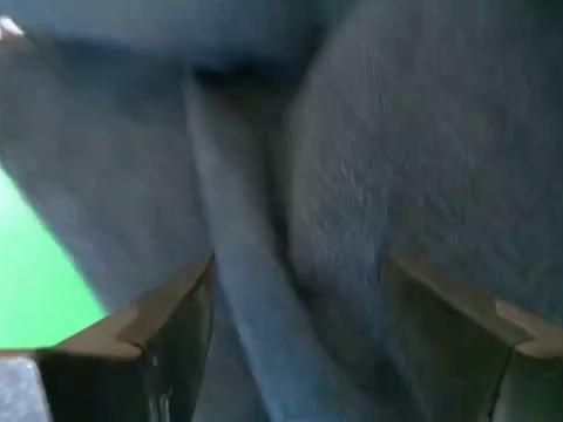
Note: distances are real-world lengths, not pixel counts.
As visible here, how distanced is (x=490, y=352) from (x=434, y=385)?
2.2 cm

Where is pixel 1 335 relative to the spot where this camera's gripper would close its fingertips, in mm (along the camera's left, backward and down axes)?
(114, -32, 30)

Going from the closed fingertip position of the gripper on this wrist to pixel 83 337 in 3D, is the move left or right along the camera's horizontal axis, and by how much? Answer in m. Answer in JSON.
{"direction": "left", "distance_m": 0.037}

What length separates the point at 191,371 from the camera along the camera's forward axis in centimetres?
8.1

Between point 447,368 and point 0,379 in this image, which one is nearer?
point 0,379

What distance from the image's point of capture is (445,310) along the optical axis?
0.252 feet

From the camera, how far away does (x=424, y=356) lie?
8.5 cm

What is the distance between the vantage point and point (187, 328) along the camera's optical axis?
0.077m

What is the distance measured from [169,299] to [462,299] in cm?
5.8

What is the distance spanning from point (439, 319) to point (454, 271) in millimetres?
54

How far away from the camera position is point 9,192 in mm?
181

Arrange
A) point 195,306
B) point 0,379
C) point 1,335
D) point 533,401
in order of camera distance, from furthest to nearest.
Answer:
point 1,335 → point 195,306 → point 533,401 → point 0,379

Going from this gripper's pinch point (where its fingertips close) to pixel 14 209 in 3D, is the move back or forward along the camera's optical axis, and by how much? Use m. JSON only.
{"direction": "forward", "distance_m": 0.066}

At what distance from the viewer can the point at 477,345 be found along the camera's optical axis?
0.222ft

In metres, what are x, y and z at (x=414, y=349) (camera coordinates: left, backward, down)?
(-0.031, -0.089, 0.032)

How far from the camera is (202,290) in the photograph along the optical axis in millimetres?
86

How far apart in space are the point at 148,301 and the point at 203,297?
0.058 feet

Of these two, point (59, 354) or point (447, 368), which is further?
point (447, 368)

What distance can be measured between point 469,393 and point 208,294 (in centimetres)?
5.8

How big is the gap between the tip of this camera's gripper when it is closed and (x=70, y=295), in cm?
10.2

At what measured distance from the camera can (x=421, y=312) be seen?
85 millimetres

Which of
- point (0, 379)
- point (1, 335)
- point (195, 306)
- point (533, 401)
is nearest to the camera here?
point (0, 379)

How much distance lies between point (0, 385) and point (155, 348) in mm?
28

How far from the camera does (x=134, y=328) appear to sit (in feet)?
0.202

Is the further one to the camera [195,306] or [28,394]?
[195,306]

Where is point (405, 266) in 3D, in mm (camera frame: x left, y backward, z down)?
(-30, -95, 14)

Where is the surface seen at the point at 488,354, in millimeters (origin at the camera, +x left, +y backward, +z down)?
(-35, -65, 24)
